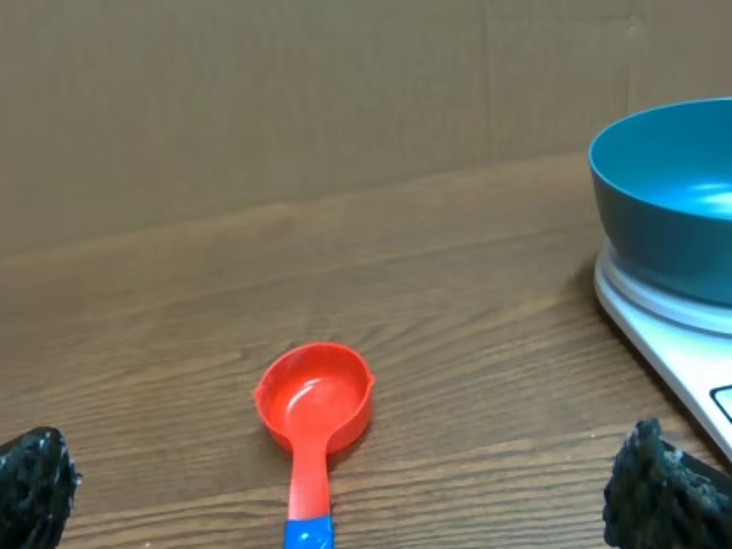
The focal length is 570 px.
Q: I'd like the distance from the camera to pixel (x=613, y=335). No need to be exact.
A: 0.35 m
Q: Estimate the distance from the camera to pixel (x=257, y=234). No need to be exact.
A: 0.55 m
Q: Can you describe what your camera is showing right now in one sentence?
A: A red scoop with a blue section on its handle lies on a wooden-looking surface, with a blue bowl on a silvery-white kitchen scale at the right and dark gripper fingertips at the lower corners.
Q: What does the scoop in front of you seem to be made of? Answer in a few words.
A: Shiny plastic
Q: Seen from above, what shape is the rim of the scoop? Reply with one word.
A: Round
Q: Which is closer to where the photo was taken from, pixel (x=60, y=514) or pixel (x=213, y=88)?
A: pixel (x=60, y=514)
